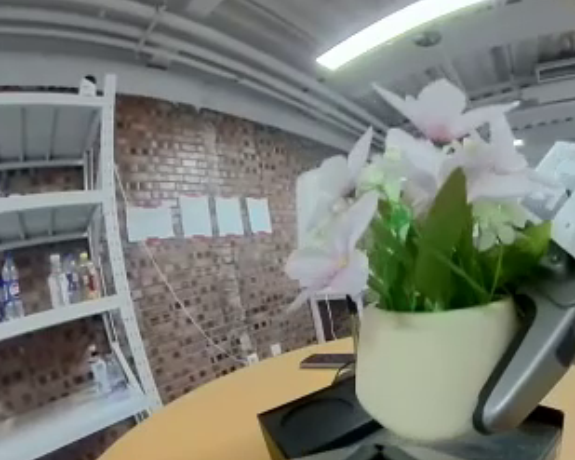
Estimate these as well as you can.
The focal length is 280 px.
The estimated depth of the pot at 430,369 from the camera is 0.10 meters.
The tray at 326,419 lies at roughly 0.25 meters from the camera.
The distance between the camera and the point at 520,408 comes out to 0.08 meters.
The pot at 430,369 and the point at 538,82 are 3.63 meters apart.
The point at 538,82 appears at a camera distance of 2.17 meters.
